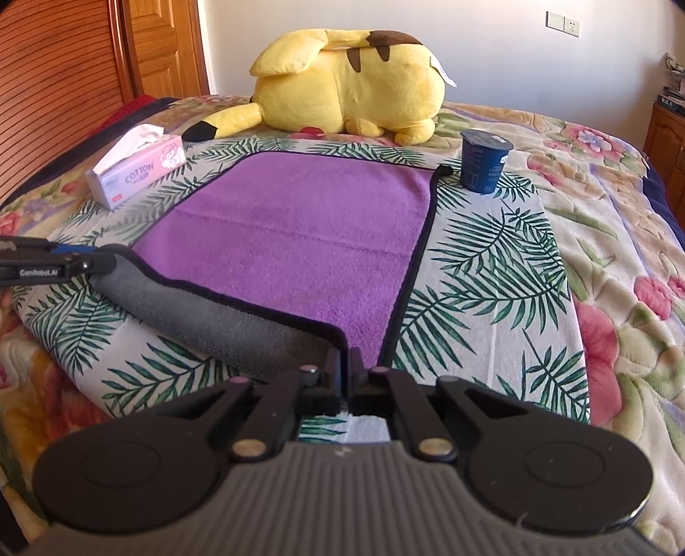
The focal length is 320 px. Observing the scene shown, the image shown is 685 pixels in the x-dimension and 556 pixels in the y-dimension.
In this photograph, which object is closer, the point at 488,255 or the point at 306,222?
the point at 488,255

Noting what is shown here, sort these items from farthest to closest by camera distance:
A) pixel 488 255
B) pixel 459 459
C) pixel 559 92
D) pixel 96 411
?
1. pixel 559 92
2. pixel 488 255
3. pixel 96 411
4. pixel 459 459

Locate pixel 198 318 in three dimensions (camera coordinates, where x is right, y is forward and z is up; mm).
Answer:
(-99, 198, -25)

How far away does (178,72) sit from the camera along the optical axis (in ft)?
4.20

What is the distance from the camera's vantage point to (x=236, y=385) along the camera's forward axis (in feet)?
0.27

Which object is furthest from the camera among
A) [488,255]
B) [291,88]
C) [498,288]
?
[291,88]

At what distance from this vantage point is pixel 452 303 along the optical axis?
0.23 m

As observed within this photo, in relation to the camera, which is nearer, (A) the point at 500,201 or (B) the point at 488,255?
(B) the point at 488,255

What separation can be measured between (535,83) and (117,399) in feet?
5.46

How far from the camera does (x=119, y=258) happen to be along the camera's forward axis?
0.23 m

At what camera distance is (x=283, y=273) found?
0.25 meters

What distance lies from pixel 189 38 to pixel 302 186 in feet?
5.70

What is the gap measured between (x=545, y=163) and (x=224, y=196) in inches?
21.21

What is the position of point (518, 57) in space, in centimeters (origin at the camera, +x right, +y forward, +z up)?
(77.4, 98.6, 100.0)

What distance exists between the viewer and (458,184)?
1.199ft

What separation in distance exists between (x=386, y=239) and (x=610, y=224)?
37.0 centimetres

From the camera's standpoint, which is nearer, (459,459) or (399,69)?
(459,459)

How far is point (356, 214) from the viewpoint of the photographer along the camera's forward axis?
1.005 ft

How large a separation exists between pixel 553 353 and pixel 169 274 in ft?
1.04

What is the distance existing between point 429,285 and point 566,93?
1494mm

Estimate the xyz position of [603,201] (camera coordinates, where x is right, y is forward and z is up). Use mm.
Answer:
(439, 390, 137)

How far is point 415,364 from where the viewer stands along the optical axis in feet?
0.63

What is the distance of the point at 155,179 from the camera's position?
0.40 m
